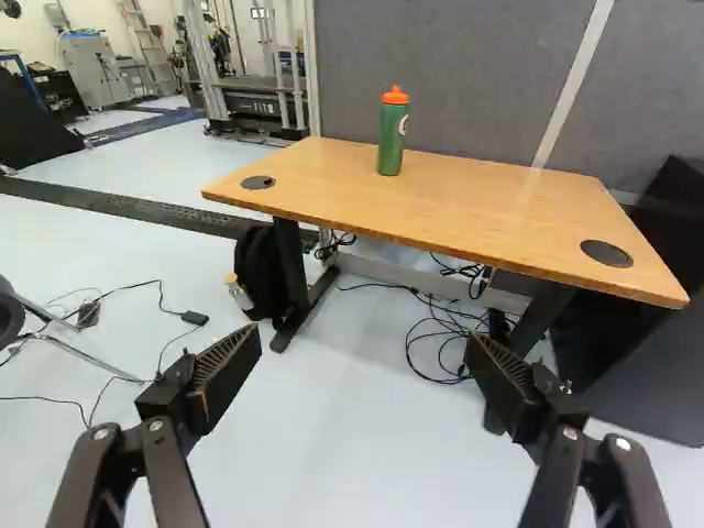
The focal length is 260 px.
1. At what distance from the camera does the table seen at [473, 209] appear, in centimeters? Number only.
64.3
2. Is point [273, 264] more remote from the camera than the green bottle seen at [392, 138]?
Yep
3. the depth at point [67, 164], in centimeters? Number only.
266.2
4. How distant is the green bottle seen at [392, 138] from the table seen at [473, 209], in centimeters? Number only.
29.7
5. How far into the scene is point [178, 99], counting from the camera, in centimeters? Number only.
546.8
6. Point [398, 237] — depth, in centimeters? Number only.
55.0
